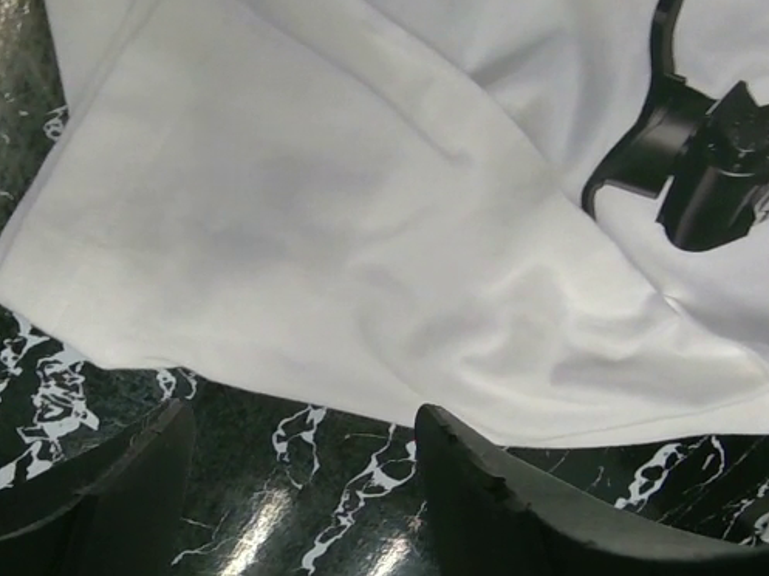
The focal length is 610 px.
The distance separating the white cloth at x=307, y=188 from the fingertips is 8.3 cm.
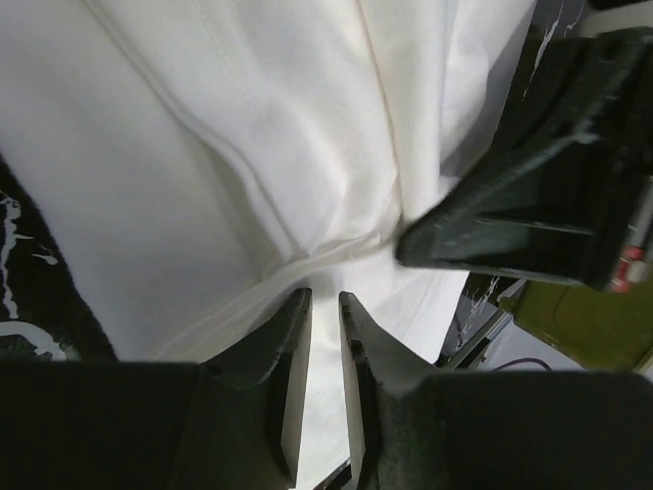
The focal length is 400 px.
The distance separating the white cloth at x=216, y=155 from the fingertips is 6.9 cm.
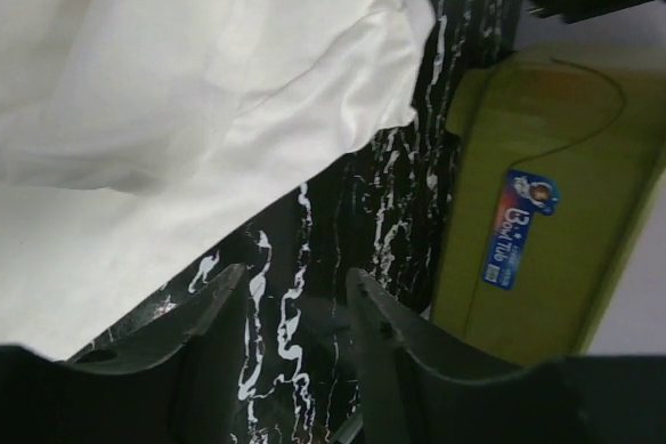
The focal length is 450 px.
The distance separating the white cloth at x=195, y=74 from the fingertips is 8.9 cm.
